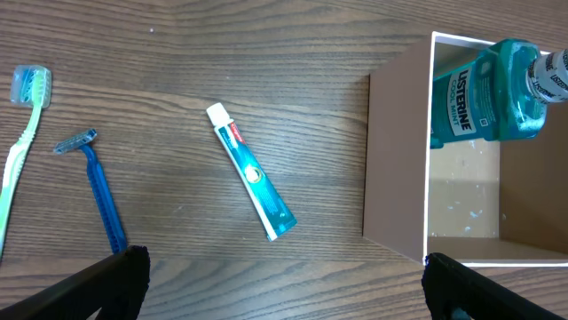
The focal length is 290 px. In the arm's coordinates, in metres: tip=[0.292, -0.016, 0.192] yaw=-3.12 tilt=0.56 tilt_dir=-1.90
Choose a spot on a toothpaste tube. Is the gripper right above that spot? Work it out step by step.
Toothpaste tube: pixel (277, 218)
Spot straight below the gripper: (242, 206)
Error right in the image ≈ 0.035 m
Error up in the image ≈ -0.011 m
Image right, in the arm's axes = (cos(yaw), sin(yaw)) = (cos(-3.12), sin(-3.12)) = (-1.000, -0.022)
Image up, in the arm's axes = (-sin(yaw), cos(yaw)) = (0.022, -1.000)
Move = error right * image right + error up * image up = 0.035 * (-1.000, -0.022) + (-0.011) * (0.022, -1.000) = (-0.035, 0.010) m
Target = tip + move = (0.292, -0.016) + (-0.035, 0.010) = (0.257, -0.006) m
Length of the move = sqrt((-0.035)^2 + 0.010^2) = 0.036 m
Lined up (within 0.02 m)? 0.036 >= 0.02, so no
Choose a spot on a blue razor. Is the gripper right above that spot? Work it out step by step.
Blue razor: pixel (77, 142)
Spot straight below the gripper: (242, 206)
Error right in the image ≈ -0.145 m
Error up in the image ≈ 0.057 m
Image right, in the arm's axes = (cos(yaw), sin(yaw)) = (cos(-3.12), sin(-3.12)) = (-1.000, -0.022)
Image up, in the arm's axes = (-sin(yaw), cos(yaw)) = (0.022, -1.000)
Move = error right * image right + error up * image up = -0.145 * (-1.000, -0.022) + 0.057 * (0.022, -1.000) = (0.146, -0.054) m
Target = tip + move = (0.292, -0.016) + (0.146, -0.054) = (0.438, -0.070) m
Length of the move = sqrt(0.146^2 + (-0.054)^2) = 0.156 m
Lined up (within 0.02 m)? 0.156 >= 0.02, so no
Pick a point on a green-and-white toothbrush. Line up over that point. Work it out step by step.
Green-and-white toothbrush: pixel (30, 93)
Spot straight below the gripper: (242, 206)
Error right in the image ≈ -0.184 m
Error up in the image ≈ 0.099 m
Image right, in the arm's axes = (cos(yaw), sin(yaw)) = (cos(-3.12), sin(-3.12)) = (-1.000, -0.022)
Image up, in the arm's axes = (-sin(yaw), cos(yaw)) = (0.022, -1.000)
Move = error right * image right + error up * image up = -0.184 * (-1.000, -0.022) + 0.099 * (0.022, -1.000) = (0.186, -0.095) m
Target = tip + move = (0.292, -0.016) + (0.186, -0.095) = (0.478, -0.111) m
Length of the move = sqrt(0.186^2 + (-0.095)^2) = 0.209 m
Lined up already (within 0.02 m)? 0.209 >= 0.02, so no
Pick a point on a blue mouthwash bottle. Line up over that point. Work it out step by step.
Blue mouthwash bottle: pixel (492, 96)
Spot straight below the gripper: (242, 206)
Error right in the image ≈ 0.176 m
Error up in the image ≈ 0.091 m
Image right, in the arm's axes = (cos(yaw), sin(yaw)) = (cos(-3.12), sin(-3.12)) = (-1.000, -0.022)
Image up, in the arm's axes = (-sin(yaw), cos(yaw)) = (0.022, -1.000)
Move = error right * image right + error up * image up = 0.176 * (-1.000, -0.022) + 0.091 * (0.022, -1.000) = (-0.174, -0.095) m
Target = tip + move = (0.292, -0.016) + (-0.174, -0.095) = (0.118, -0.111) m
Length of the move = sqrt((-0.174)^2 + (-0.095)^2) = 0.198 m
Lined up already (within 0.02 m)? 0.198 >= 0.02, so no
